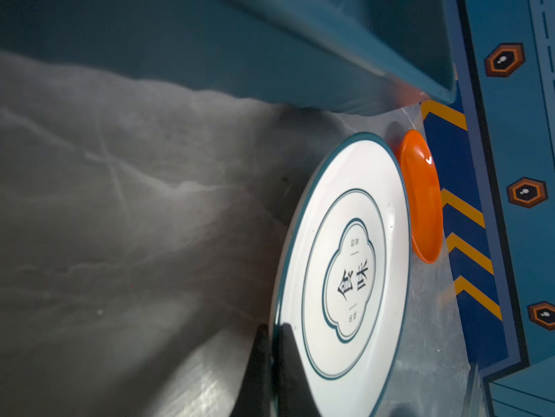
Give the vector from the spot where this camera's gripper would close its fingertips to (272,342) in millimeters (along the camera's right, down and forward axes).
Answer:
(0, -6, -14)

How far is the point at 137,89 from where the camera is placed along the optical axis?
9.1 centimetres

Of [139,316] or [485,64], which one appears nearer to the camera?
[139,316]

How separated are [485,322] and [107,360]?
2.022 feet

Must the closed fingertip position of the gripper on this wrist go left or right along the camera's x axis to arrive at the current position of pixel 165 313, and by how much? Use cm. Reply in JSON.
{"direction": "left", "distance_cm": 4.2}

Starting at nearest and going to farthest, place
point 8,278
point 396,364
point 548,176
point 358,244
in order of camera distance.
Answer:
1. point 8,278
2. point 358,244
3. point 396,364
4. point 548,176

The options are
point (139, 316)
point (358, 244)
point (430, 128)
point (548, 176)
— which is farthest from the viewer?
point (430, 128)

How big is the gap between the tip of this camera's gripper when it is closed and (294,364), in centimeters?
2.6

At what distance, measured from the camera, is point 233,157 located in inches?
4.73

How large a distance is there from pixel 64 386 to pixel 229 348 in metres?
0.06

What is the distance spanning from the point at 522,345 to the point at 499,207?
240mm

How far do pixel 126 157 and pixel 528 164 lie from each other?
537 millimetres

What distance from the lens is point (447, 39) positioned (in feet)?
0.62

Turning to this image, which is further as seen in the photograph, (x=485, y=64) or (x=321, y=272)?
(x=485, y=64)

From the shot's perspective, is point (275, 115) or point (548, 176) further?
point (548, 176)

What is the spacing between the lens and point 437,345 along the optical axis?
0.32m

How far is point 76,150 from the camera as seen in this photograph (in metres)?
0.08

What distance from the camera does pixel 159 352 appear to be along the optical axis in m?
0.09

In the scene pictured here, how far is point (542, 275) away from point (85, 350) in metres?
0.59

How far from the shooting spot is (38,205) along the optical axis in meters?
0.07

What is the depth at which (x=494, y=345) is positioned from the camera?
0.46m

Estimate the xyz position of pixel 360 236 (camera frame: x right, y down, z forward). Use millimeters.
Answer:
(61, 19, 172)

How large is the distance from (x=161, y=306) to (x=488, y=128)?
524 mm

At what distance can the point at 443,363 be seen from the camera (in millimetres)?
334

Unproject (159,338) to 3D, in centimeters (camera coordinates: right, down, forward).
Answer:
(-4.5, 4.7, 8.9)

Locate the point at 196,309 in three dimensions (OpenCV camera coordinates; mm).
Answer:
(-35, 40, 100)

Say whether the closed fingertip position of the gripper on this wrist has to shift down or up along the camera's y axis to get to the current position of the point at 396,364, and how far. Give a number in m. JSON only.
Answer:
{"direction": "down", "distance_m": 0.092}
